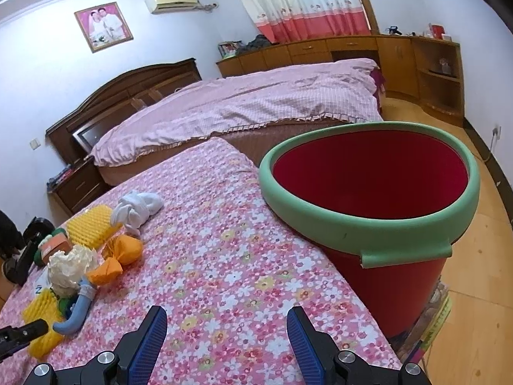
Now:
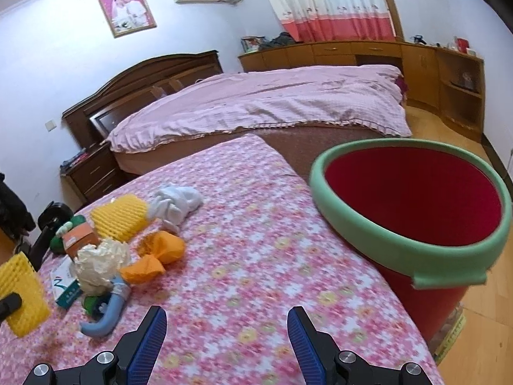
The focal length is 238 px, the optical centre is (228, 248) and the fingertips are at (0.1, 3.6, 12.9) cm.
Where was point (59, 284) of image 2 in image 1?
[39, 291]
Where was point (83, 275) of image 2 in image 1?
[54, 278]
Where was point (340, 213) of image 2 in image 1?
[280, 200]
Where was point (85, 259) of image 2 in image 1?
[54, 263]
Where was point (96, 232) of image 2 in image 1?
[70, 241]
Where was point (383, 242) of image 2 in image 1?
[325, 222]
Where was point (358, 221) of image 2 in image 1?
[296, 205]
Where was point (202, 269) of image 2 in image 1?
[156, 266]
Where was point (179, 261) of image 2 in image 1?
[138, 260]
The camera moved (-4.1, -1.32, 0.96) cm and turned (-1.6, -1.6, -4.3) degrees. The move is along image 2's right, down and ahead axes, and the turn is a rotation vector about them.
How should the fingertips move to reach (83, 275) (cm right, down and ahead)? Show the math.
Match in image 1: (54, 278)
Lens distortion: too large to triangulate
Depth ≈ 19.9 cm
Right of the camera ≈ -14.1 cm
Down from the camera ≈ 2.6 cm
From the fingertips = (right, down, depth) - fingertips = (-14.1, 2.6, 19.9) - (0.1, 3.6, 12.9) = (-14.2, -1.0, 7.0) cm
Is that point where the fingertips would close? no
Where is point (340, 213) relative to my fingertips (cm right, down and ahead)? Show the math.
Match in image 1: (280, 200)
Lens distortion: too large to triangulate
Depth ≈ 18.1 cm
Right of the camera ≈ 9.2 cm
Down from the camera ≈ -2.9 cm
From the fingertips = (right, down, depth) - fingertips = (9.2, -2.9, 18.1) - (0.1, 3.6, 12.9) = (9.1, -6.5, 5.2) cm
Is that point where the fingertips would close? no
